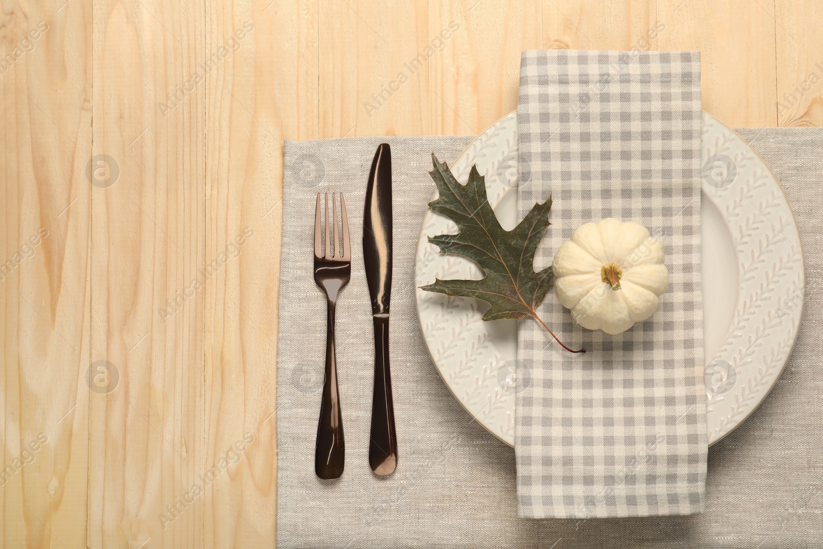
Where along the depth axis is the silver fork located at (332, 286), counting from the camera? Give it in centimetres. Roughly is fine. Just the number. 47
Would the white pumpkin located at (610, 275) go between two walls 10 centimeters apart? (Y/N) Y.
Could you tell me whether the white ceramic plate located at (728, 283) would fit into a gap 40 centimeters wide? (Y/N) Y.
